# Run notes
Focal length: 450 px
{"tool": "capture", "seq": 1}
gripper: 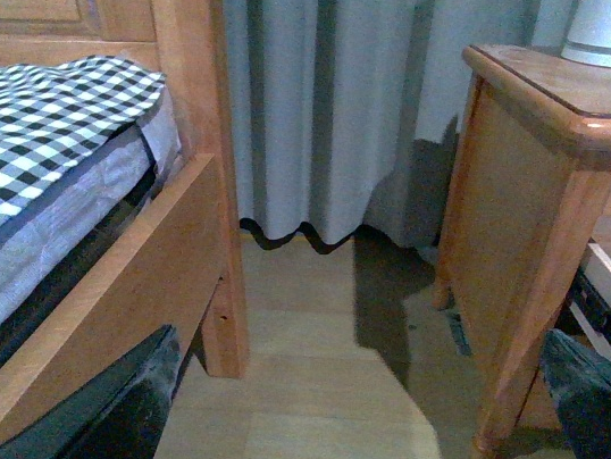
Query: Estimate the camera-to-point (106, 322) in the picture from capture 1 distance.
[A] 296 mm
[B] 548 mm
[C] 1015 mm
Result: A
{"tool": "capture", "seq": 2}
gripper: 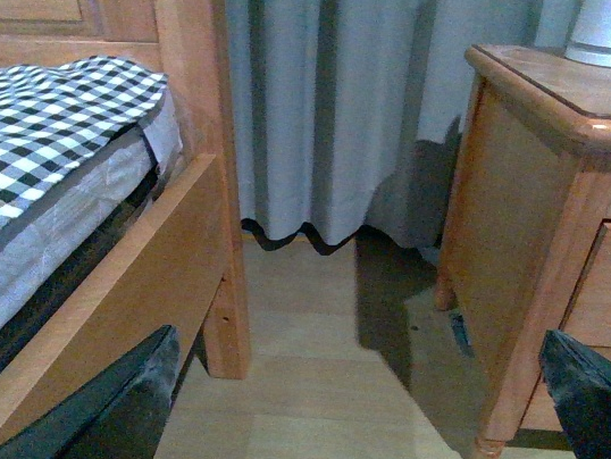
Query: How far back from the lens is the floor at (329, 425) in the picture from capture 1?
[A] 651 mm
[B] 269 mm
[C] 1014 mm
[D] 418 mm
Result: A
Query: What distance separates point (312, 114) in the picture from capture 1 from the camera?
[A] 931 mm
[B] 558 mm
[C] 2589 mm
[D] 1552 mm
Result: A
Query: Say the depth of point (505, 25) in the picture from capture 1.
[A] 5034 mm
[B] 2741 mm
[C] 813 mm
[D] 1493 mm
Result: C
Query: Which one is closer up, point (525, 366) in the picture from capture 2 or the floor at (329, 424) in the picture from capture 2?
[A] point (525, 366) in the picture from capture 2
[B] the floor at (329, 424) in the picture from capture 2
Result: A
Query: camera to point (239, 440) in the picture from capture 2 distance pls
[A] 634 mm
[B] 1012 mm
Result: A
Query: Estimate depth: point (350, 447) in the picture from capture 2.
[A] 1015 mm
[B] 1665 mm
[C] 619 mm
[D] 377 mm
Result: C
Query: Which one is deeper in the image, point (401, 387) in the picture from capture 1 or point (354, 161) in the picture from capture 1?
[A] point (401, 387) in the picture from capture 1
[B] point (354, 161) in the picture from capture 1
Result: B
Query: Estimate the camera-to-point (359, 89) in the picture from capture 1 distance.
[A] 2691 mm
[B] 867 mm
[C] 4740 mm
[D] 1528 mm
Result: B
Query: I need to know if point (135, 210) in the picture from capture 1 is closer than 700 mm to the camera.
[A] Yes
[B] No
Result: A
